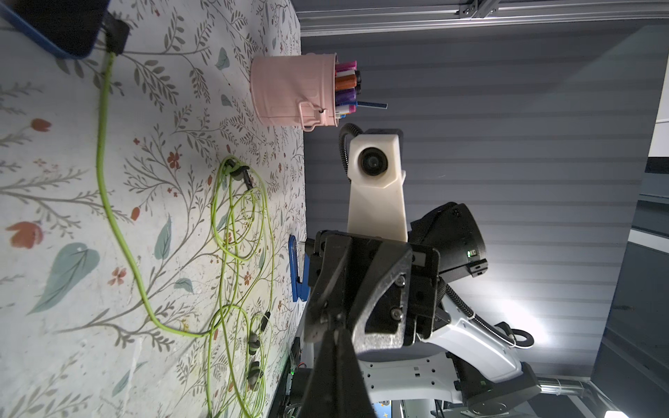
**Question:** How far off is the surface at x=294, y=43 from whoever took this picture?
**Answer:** 53.0cm

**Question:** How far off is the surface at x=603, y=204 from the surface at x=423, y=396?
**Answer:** 73.0cm

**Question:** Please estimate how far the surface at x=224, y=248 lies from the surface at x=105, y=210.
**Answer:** 12.8cm

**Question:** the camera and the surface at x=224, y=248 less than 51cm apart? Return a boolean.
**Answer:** True

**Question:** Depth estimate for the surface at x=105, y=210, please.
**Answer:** 13.6cm

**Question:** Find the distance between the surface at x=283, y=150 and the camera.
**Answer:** 46.5cm

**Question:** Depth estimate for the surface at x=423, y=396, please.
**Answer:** 40.2cm

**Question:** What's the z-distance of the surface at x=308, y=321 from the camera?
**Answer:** 14.1cm

